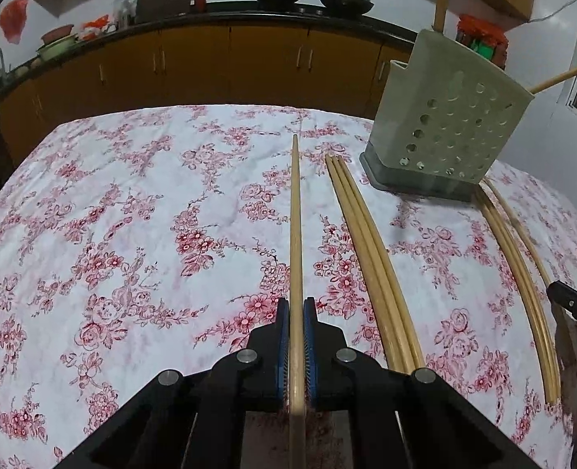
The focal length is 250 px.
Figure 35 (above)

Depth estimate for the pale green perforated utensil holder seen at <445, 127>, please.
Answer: 16.3 cm
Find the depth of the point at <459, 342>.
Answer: 12.3 cm
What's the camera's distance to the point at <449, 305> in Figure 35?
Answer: 14.1 cm
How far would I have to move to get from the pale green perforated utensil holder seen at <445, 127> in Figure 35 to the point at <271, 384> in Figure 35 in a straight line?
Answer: 20.9 cm
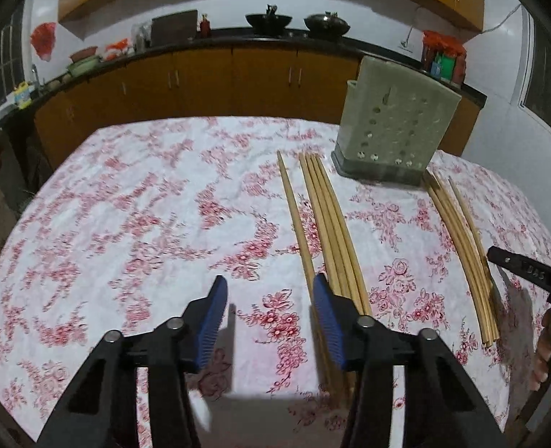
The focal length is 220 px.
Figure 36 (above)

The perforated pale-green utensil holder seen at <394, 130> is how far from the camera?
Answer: 20.7 cm
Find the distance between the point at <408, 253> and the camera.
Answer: 18.3 cm
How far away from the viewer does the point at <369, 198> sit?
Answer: 23.3 cm
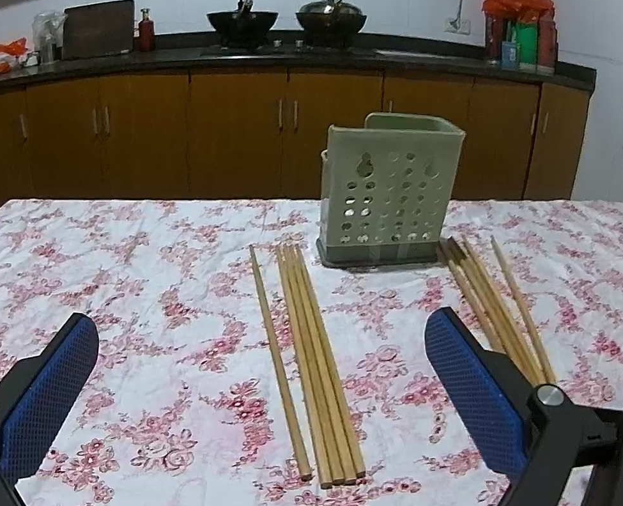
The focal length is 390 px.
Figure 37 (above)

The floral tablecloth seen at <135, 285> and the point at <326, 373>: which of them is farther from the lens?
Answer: the floral tablecloth seen at <135, 285>
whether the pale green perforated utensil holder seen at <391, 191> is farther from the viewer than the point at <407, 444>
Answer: yes
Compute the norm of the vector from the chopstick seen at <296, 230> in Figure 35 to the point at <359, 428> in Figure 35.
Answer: 12.4 cm
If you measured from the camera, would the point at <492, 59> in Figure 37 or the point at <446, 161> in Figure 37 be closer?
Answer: the point at <446, 161> in Figure 37
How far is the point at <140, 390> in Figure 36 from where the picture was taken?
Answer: 9.2 cm
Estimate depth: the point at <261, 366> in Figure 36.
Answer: 11.7 cm
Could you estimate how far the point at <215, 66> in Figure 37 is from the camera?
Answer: 133.7 cm
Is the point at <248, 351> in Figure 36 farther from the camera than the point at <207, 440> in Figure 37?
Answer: no
